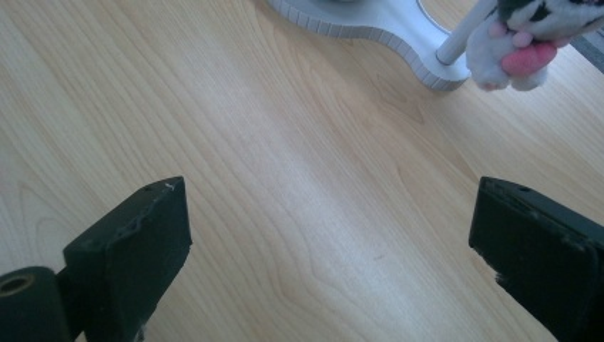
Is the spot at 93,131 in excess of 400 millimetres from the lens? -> no
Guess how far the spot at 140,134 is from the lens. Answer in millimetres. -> Roughly 236 millimetres.
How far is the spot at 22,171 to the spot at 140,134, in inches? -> roughly 3.2 inches
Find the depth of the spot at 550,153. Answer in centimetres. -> It's roughly 28.7 centimetres from the lens.
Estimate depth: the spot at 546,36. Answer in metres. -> 0.184 metres.
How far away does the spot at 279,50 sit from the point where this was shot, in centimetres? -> The camera is 27.8 centimetres from the spot at 279,50.
